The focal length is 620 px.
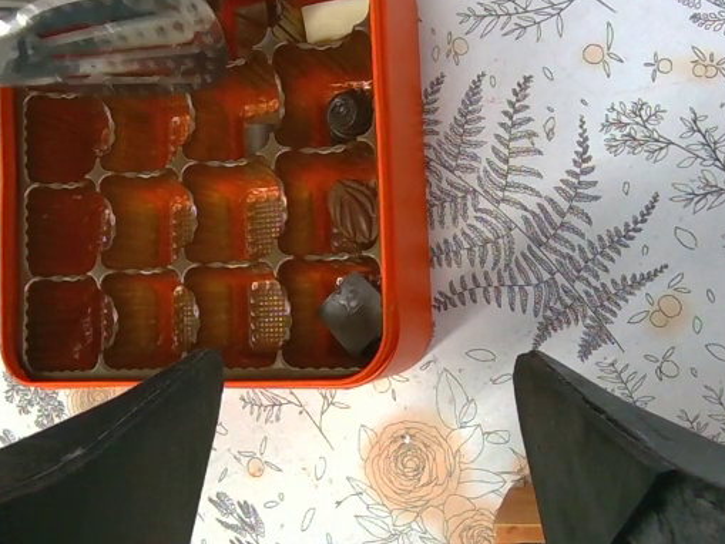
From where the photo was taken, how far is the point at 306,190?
274 millimetres

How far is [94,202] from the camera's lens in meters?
0.288

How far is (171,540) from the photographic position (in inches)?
4.42

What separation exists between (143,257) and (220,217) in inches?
1.59

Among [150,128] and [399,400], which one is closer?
[399,400]

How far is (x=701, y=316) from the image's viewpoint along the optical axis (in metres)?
0.234

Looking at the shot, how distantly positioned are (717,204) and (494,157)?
8.8 cm

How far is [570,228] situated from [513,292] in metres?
0.035

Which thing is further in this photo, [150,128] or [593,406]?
[150,128]

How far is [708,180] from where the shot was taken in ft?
0.774

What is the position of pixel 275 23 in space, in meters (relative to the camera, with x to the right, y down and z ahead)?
(-0.037, -0.105, 0.263)

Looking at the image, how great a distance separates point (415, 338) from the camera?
0.801 feet

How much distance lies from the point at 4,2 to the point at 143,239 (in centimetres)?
11.1

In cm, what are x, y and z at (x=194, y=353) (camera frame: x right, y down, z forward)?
(-3.8, 1.9, 14.0)

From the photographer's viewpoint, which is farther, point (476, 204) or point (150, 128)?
point (150, 128)

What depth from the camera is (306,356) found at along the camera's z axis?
0.247 meters

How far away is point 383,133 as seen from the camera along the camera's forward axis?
22.1 cm

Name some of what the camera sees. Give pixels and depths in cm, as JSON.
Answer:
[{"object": "orange box", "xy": [405, 154], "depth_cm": 24.2}]
